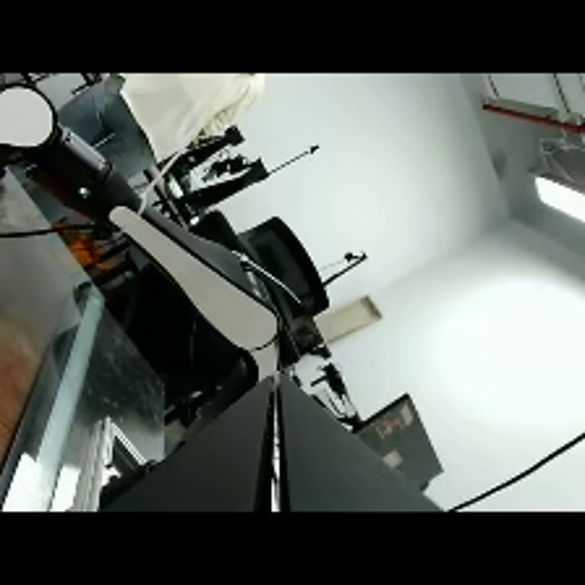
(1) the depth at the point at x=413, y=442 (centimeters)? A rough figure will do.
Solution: 186 cm
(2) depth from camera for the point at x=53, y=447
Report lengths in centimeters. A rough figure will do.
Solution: 79 cm
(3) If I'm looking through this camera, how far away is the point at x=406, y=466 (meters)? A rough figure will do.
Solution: 1.94 m
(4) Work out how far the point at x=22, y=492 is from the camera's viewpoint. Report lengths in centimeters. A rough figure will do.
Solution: 67 cm
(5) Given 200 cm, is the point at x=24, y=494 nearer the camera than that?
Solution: yes
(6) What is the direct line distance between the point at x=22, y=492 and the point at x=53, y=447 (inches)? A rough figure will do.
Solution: 4 in
